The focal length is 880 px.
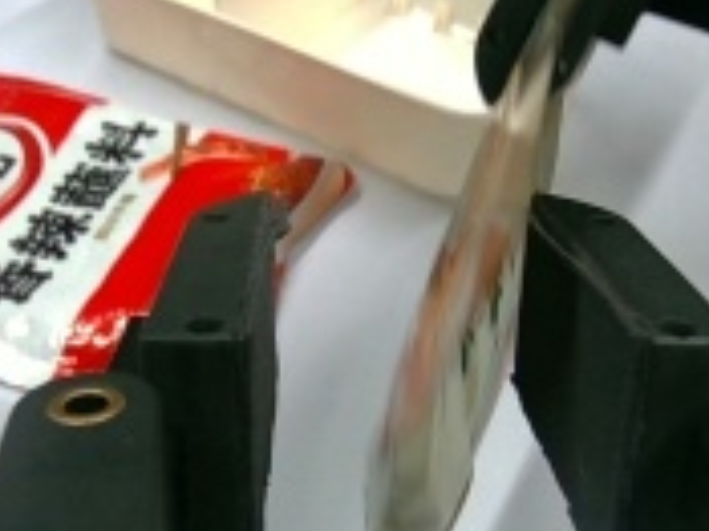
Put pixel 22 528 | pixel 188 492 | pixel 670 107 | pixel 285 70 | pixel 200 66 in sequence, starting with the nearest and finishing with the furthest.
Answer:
pixel 22 528, pixel 188 492, pixel 285 70, pixel 200 66, pixel 670 107

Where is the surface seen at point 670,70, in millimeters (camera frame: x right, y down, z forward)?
(169, -104, 477)

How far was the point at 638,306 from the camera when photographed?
0.084 m

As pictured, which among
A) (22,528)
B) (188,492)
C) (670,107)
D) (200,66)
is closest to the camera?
(22,528)

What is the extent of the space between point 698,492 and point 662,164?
1.179ft

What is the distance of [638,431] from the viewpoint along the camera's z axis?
0.081 m

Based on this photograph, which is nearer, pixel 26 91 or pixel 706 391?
pixel 706 391

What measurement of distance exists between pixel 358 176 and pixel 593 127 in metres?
0.125

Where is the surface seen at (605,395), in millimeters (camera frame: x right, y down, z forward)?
(25, 13, 86)

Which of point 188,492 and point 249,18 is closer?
point 188,492

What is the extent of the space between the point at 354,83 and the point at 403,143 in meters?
0.032

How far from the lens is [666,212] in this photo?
0.391m

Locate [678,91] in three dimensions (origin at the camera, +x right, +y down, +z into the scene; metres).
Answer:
(0.168, -0.090, 0.463)

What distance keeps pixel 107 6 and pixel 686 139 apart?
0.283m

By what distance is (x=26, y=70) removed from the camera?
0.427m

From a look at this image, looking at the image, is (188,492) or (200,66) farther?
(200,66)

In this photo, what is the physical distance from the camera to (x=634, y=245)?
0.320ft

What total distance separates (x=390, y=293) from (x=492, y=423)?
0.067 meters

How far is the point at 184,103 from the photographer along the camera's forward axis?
418 millimetres

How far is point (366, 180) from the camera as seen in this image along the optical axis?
388 millimetres

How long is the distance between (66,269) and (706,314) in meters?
0.273

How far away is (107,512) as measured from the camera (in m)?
0.063

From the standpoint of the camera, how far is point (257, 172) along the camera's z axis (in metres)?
0.352
